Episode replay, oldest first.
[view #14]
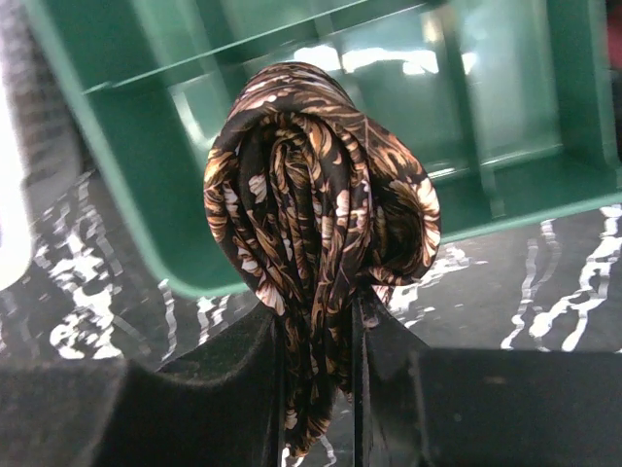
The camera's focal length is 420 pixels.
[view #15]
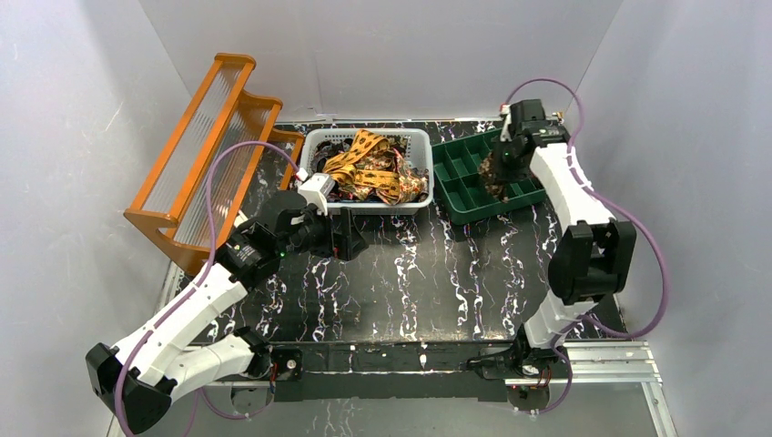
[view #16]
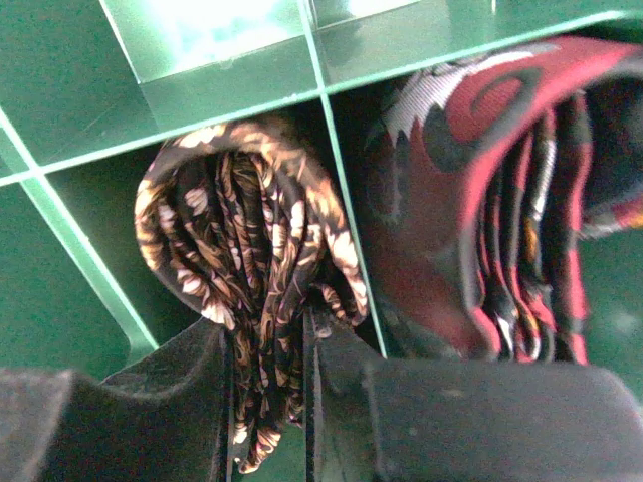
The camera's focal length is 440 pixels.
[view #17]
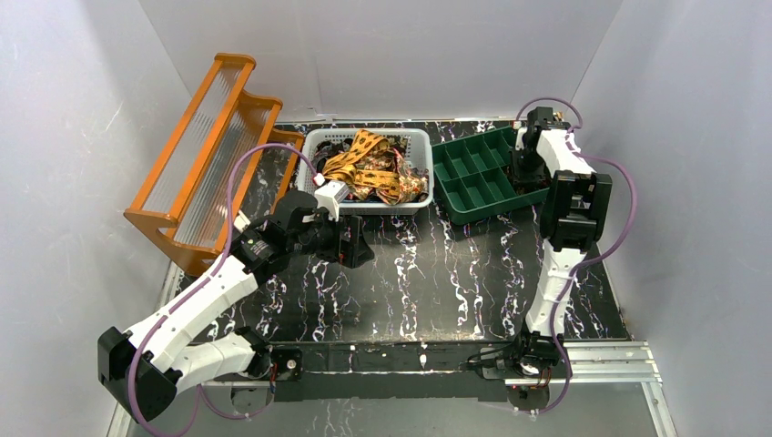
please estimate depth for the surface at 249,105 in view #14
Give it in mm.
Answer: 97
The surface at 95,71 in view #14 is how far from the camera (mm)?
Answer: 217
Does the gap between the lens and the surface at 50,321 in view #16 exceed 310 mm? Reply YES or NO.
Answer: NO
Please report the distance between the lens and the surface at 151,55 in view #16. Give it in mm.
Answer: 133
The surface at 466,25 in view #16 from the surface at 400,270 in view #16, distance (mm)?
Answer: 53
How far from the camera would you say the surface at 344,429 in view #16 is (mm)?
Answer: 50
